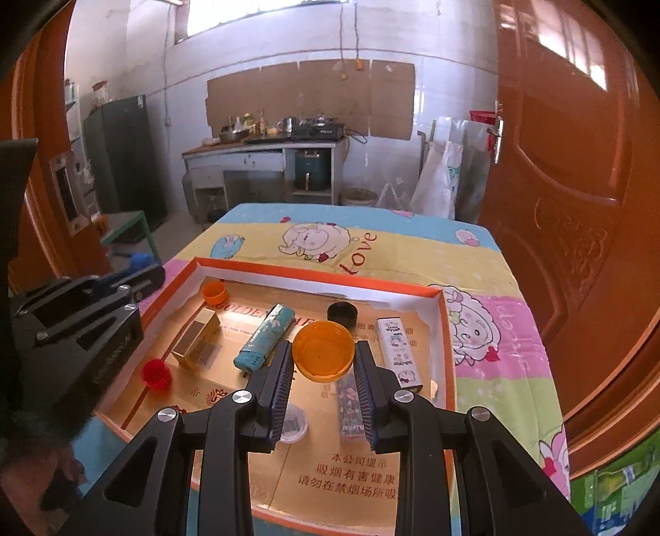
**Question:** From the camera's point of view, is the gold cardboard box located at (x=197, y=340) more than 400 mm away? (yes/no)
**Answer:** No

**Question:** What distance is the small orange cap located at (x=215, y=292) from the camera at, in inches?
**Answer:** Roughly 11.3 in

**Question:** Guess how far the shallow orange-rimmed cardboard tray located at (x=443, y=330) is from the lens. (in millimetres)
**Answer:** Roughly 212 mm

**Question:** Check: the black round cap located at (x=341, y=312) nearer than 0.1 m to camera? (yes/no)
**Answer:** No

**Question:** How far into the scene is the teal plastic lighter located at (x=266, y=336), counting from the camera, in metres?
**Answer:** Roughly 0.224 m

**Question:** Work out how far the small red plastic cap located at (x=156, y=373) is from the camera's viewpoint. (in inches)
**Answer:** Roughly 7.4 in

